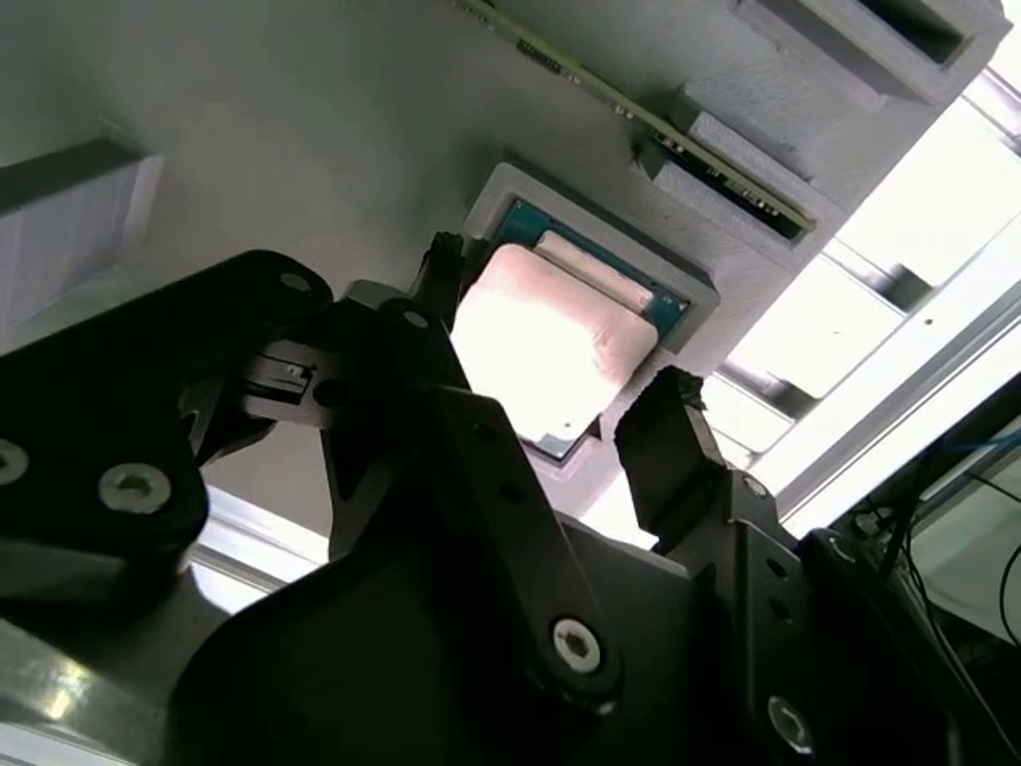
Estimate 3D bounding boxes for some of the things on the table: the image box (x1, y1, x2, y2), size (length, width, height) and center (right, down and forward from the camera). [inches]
- gray plastic block: [638, 91, 846, 271]; [2.0, 0.6, 1.3]; [2.0, -1.5, 5.1] in

